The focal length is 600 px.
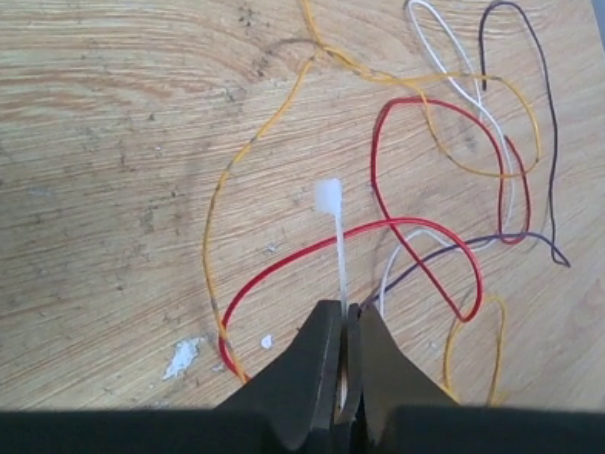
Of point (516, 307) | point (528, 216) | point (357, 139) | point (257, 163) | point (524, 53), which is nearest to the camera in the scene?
point (257, 163)

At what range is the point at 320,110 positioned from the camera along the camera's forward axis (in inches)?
10.28

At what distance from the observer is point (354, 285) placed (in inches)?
10.17

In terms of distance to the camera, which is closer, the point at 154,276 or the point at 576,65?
the point at 154,276

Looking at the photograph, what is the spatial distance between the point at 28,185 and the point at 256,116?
91mm

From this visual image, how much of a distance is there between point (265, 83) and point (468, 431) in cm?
22.0

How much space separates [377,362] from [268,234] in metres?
0.134

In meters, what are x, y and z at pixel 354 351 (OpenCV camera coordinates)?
(0.009, 0.022, 0.105)

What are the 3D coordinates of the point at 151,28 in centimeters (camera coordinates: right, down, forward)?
(-5.0, -6.6, 20.7)

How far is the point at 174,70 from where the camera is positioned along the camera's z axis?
0.692ft

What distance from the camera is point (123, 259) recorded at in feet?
0.613

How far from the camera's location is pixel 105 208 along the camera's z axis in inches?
7.29

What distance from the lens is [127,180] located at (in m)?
0.191

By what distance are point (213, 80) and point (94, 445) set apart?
20.0 cm

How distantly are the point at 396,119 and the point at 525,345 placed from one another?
0.166m

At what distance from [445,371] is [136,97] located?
0.194m

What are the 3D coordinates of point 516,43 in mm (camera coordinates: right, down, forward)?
(150, -128, 417)

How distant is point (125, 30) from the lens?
0.200 m

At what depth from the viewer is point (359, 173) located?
272mm

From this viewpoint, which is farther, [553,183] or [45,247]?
[553,183]

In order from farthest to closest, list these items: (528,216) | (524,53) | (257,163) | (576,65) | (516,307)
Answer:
(576,65), (524,53), (528,216), (516,307), (257,163)

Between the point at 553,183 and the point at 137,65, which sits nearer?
the point at 137,65

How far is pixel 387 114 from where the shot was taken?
0.294 meters
